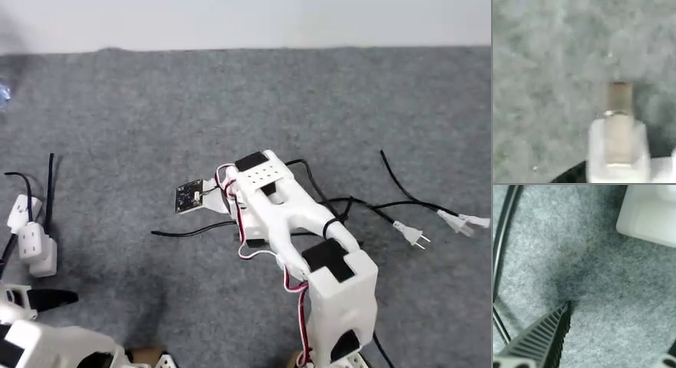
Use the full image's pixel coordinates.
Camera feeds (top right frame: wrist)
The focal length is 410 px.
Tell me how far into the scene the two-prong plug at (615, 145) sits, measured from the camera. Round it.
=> 4 inches
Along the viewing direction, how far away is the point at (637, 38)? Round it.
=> 4 inches
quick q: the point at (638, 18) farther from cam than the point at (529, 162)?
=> No
